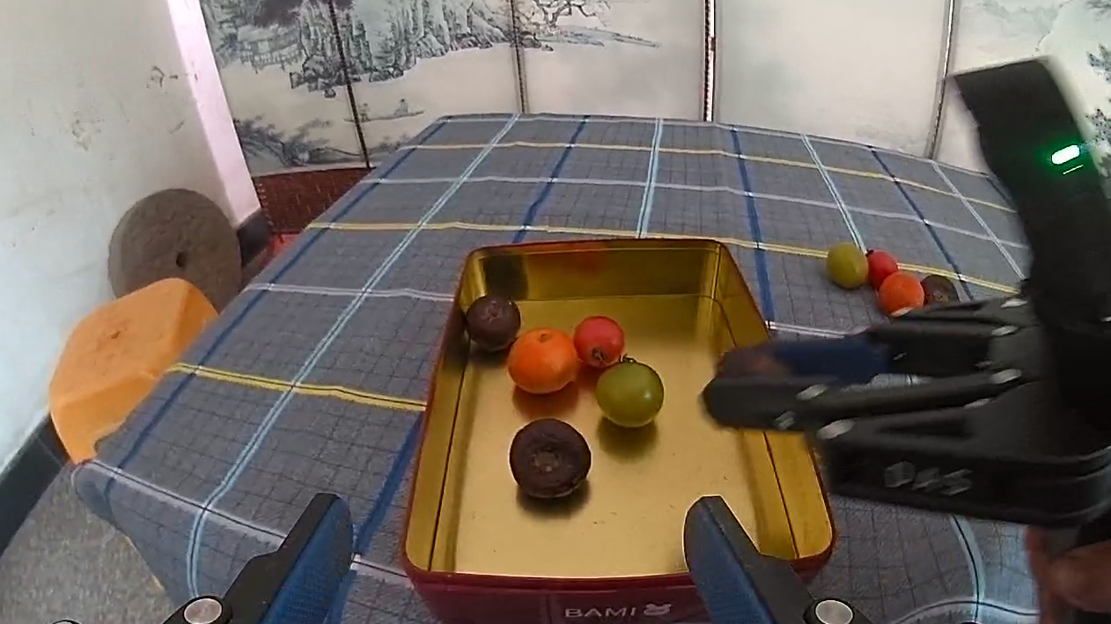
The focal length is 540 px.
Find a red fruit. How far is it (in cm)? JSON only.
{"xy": [599, 338], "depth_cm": 31.9}
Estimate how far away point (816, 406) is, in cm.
14.2
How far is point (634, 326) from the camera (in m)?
0.360
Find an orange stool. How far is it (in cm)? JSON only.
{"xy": [119, 350], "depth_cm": 69.9}
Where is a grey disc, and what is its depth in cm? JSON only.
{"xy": [172, 231], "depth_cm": 136.1}
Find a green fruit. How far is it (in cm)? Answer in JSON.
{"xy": [628, 390], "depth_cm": 28.0}
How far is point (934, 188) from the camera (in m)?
0.508
